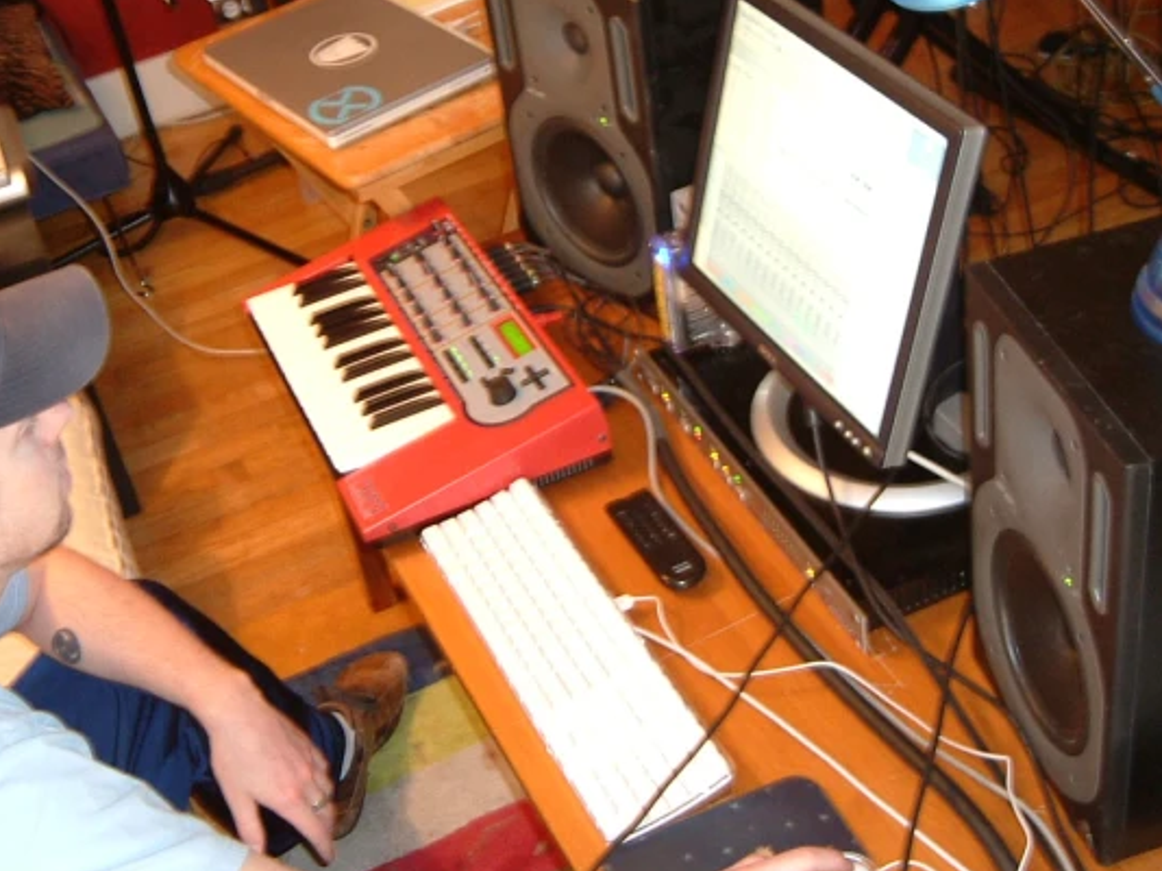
camera to the computer monitor at x=832, y=229 distance pls
Answer in m. Return JSON.
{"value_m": 1.87}
For the log: distance between the red midi keyboard at x=425, y=375 and the white computer keyboard at x=573, y=663 (m)? Return JSON.
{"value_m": 0.42}
How much is the distance from the computer monitor at x=832, y=229 to the spot at pixel x=381, y=303 (m)? Return JSON.
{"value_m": 0.62}
Which is the closer of the two, the red midi keyboard at x=425, y=375 or the white computer keyboard at x=573, y=663? Return JSON.
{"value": "white computer keyboard"}
Distance from the spot at pixel x=381, y=695 to the spot at pixel x=549, y=471 (m)? Return JSON.
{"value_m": 0.62}
From where this photo was taken, how far away is the spot at pixel x=549, y=471 (m)? Return JSON.
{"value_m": 2.12}
